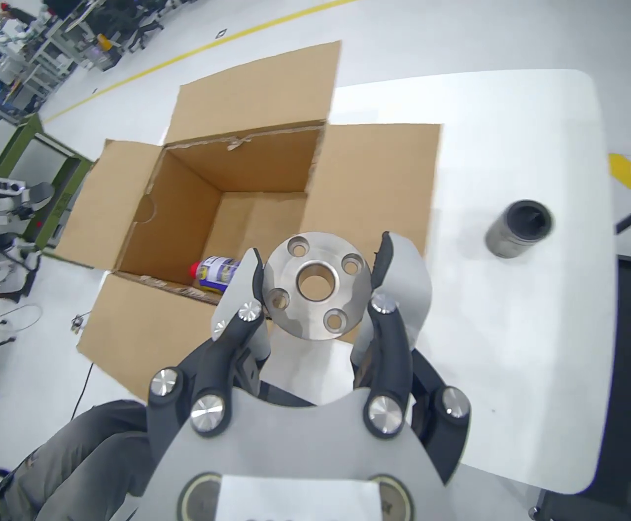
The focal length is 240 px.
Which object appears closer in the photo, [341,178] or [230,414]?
[230,414]

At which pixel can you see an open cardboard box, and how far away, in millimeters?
(379, 163), 239 millimeters

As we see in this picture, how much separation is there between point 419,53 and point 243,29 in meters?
1.938

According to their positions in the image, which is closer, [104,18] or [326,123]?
[326,123]

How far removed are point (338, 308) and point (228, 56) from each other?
9.447ft

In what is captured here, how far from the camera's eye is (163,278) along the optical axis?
0.428m

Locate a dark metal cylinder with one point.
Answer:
[517,228]

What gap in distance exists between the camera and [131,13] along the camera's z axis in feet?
10.070

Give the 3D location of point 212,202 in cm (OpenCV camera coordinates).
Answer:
(-20.5, -11.0, 50.5)

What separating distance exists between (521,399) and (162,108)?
10.029 feet

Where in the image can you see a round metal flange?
(315,285)

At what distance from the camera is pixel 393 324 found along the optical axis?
0.239ft

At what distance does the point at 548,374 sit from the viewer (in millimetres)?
252

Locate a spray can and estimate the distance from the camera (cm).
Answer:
[217,274], 38.6 cm

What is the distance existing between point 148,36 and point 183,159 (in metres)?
4.701

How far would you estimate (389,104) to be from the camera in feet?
1.444

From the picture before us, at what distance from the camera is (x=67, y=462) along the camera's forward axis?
532 mm

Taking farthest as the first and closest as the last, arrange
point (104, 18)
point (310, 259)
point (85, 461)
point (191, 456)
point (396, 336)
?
point (104, 18) > point (85, 461) > point (310, 259) > point (396, 336) > point (191, 456)

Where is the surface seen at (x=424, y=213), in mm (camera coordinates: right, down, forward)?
(107, -36, 211)

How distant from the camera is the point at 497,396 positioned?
0.267 metres

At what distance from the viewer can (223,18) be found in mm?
2512
